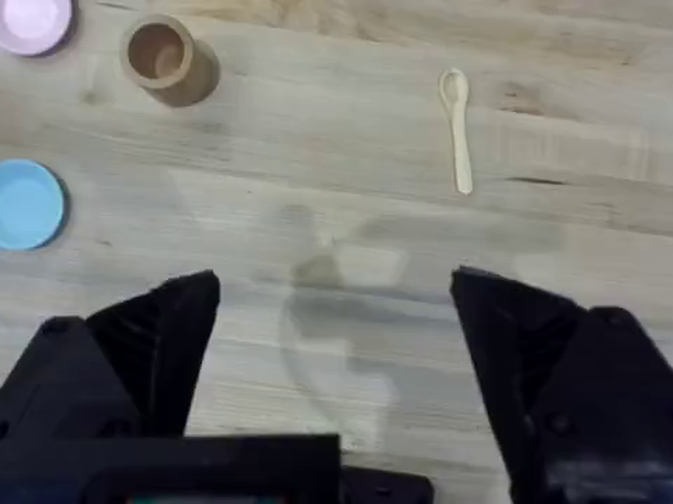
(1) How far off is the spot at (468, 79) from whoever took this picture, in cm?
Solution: 45.8 cm or so.
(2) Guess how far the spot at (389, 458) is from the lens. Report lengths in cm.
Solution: Around 46.8 cm.
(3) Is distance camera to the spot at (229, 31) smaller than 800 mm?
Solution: Yes
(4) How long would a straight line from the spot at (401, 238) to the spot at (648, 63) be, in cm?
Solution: About 27.3 cm.
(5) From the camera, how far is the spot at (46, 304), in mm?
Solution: 455 mm.
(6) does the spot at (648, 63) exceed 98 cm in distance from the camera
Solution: No
